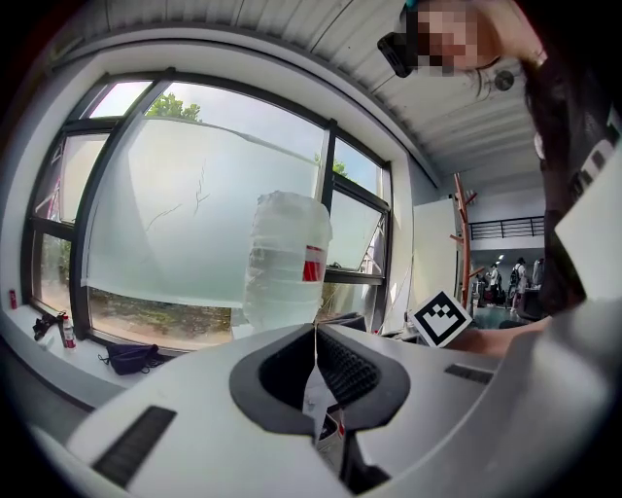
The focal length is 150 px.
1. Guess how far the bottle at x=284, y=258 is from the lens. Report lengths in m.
0.382 m
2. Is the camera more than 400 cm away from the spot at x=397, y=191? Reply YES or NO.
NO
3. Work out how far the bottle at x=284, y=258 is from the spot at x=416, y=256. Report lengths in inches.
55.0 in
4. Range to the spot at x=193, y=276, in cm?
76.1 cm
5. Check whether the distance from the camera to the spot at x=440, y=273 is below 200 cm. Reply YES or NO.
YES
